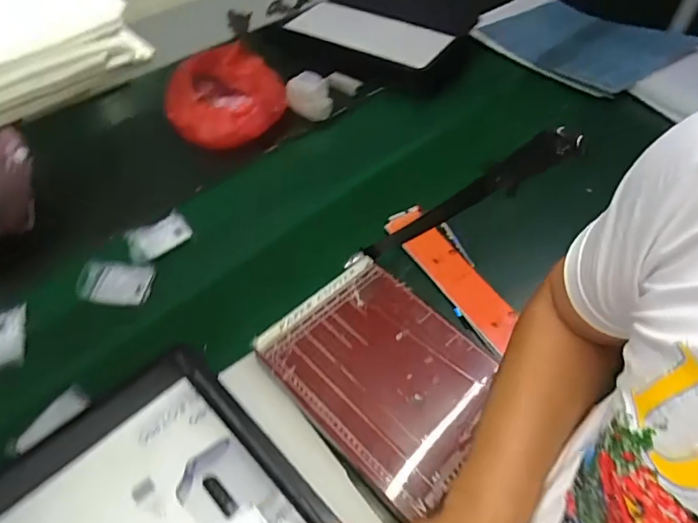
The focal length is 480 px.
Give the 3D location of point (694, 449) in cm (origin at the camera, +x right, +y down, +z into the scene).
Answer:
(15.5, 8.5, 21.5)

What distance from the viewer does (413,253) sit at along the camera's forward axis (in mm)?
869

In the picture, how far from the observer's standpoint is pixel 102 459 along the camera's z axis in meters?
0.65

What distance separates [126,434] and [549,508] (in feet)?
1.82

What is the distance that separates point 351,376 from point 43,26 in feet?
2.14

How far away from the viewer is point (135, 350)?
874 millimetres

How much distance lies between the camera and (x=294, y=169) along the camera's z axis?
44.16 inches

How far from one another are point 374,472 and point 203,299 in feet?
1.65

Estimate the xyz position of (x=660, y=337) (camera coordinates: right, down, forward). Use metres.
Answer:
(0.157, 0.038, 0.240)

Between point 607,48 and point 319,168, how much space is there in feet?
2.75

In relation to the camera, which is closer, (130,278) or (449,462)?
(449,462)

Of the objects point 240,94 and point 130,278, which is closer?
point 130,278

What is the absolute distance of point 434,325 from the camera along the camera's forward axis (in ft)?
2.45

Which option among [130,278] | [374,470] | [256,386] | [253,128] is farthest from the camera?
[253,128]

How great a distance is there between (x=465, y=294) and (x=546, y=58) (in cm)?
81.0

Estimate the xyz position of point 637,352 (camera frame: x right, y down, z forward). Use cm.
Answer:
(16.0, 5.1, 26.4)

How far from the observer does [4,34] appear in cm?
67.4

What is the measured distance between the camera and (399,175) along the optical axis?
1136 millimetres

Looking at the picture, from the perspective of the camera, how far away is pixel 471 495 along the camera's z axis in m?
0.38

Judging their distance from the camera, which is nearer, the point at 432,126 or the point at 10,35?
the point at 10,35

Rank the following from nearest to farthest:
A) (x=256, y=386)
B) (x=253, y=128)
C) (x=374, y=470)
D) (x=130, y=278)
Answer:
(x=374, y=470) < (x=256, y=386) < (x=130, y=278) < (x=253, y=128)

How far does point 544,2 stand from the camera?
1.47 m

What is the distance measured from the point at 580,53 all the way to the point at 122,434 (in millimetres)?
1357
